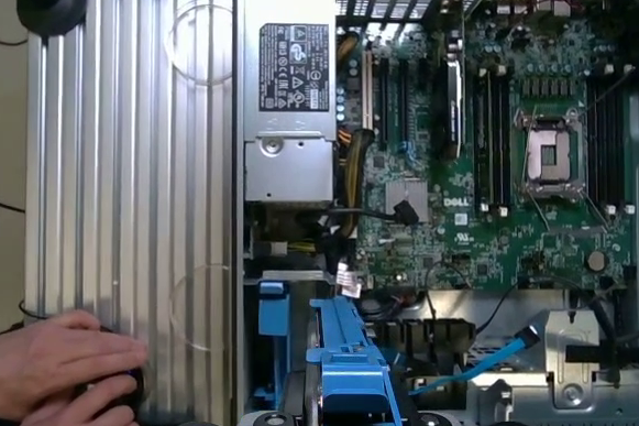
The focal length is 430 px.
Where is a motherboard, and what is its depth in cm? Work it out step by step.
Pixel: (522, 196)
Endpoints: (479, 20), (492, 290)
Size in the image = sqrt((492 - 479)^2 + (290 - 20)^2) = 270 px
Real size ≈ 29.2 cm
Depth = focal length * real size / size in the image = 430 * 29.2 / 270 = 46.5 cm
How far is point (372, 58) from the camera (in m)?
0.46
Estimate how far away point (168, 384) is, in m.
0.48
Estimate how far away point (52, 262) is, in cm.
47.8
